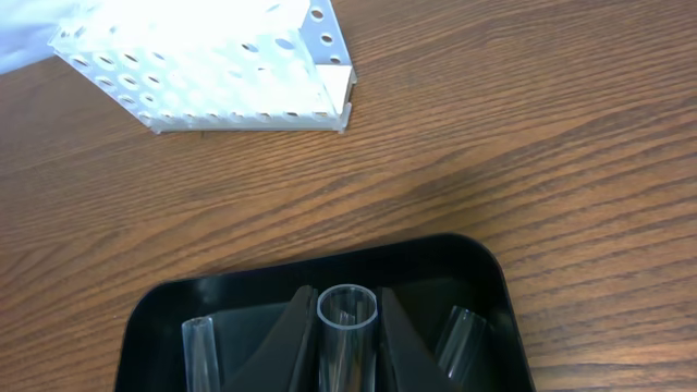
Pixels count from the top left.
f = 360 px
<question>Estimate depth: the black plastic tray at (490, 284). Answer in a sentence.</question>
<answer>The camera sees the black plastic tray at (490, 284) at a depth of 16.3 centimetres.</answer>
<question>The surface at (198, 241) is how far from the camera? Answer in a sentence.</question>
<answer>The range from the camera to the surface at (198, 241) is 25.1 centimetres.</answer>
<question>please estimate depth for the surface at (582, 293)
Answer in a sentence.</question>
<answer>The surface at (582, 293) appears at a camera distance of 17.2 centimetres.</answer>
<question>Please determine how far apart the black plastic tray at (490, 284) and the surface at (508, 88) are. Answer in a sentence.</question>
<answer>The surface at (508, 88) lies at a distance from the black plastic tray at (490, 284) of about 14.2 centimetres.</answer>
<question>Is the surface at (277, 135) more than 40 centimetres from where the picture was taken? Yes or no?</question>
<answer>no</answer>
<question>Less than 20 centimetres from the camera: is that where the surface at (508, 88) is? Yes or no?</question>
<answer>no</answer>
